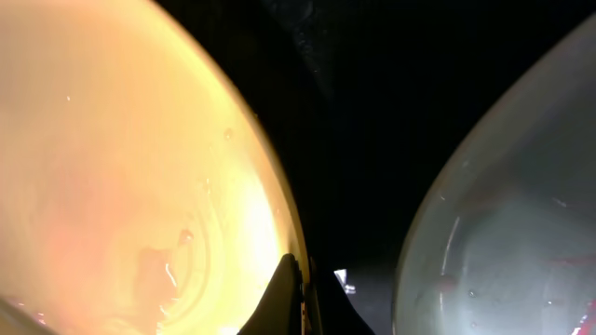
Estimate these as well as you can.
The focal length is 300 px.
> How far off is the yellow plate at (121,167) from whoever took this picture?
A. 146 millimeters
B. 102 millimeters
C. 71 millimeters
B
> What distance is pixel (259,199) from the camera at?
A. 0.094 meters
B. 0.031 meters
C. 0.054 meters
A
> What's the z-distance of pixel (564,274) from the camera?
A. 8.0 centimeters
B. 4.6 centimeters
A
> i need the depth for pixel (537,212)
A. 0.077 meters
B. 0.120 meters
A
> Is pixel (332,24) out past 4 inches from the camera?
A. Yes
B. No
B
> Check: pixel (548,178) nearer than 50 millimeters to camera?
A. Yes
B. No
B
